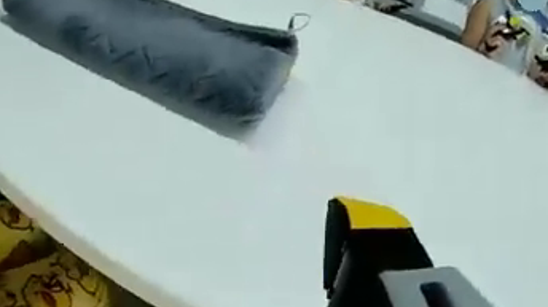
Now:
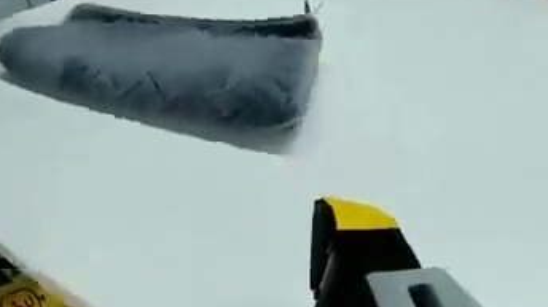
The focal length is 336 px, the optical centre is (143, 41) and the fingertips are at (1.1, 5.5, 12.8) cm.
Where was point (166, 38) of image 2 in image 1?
[162, 20]
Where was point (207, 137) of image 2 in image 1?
[182, 113]
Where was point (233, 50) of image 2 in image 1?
[219, 45]
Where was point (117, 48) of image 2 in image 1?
[117, 18]
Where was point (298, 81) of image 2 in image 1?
[267, 86]
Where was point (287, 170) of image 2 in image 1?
[248, 159]
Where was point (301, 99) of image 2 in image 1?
[267, 101]
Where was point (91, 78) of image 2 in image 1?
[89, 39]
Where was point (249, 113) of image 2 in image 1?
[220, 101]
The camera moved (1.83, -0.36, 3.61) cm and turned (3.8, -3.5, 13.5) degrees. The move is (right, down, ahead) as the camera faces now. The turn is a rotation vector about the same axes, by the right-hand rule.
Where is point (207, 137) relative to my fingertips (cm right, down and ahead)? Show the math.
In image 1: (182, 113)
Lens distortion: too large to triangulate
Depth by eye ≈ 26.1 cm
Right of the camera ≈ 5.2 cm
Down from the camera ≈ 7.8 cm
Offset = (right, down, depth) - fingertips = (5.2, 7.8, 26.1) - (1.1, 5.5, 12.8) = (4.1, 2.3, 13.3) cm
If I closed now, would that point be between the fingertips? no
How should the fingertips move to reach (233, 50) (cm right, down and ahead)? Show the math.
In image 1: (219, 45)
Lens distortion: small
With the camera's turn undone = (219, 45) rotated by (-3.8, 3.5, -13.5) degrees = (242, 47)
Disparity in x = 242 - 233 = 9 px, too small to triangulate
Depth by eye ≈ 32.1 cm
Right of the camera ≈ 8.8 cm
Down from the camera ≈ 0.8 cm
Offset = (right, down, depth) - fingertips = (8.8, 0.8, 32.1) - (1.1, 5.5, 12.8) = (7.7, -4.7, 19.3) cm
If I closed now, would that point be between the fingertips? no
